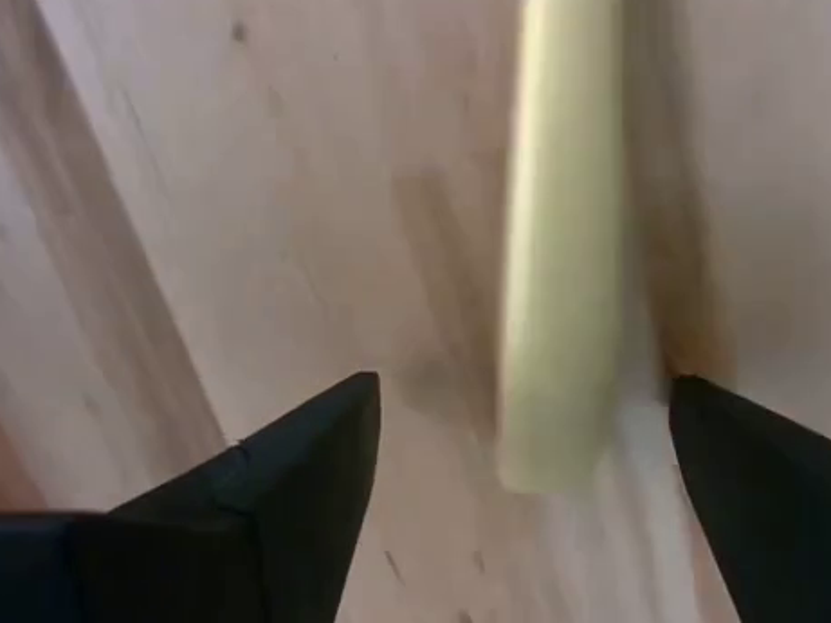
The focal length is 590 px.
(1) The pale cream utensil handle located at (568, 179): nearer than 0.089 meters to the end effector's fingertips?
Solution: Yes.
